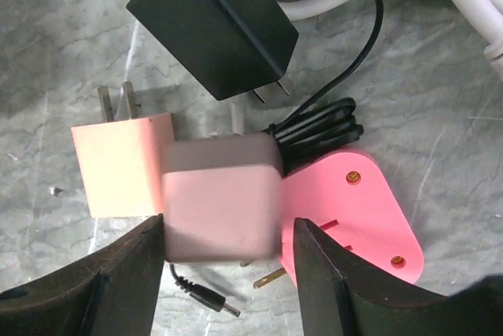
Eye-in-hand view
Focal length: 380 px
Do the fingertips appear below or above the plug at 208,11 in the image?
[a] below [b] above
a
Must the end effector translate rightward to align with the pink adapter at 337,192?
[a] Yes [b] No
a
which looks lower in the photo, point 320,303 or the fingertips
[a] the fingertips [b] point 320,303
b
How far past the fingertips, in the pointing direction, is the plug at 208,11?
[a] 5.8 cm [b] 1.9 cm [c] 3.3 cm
c
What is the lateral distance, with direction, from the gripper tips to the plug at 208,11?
left by 0.6 cm
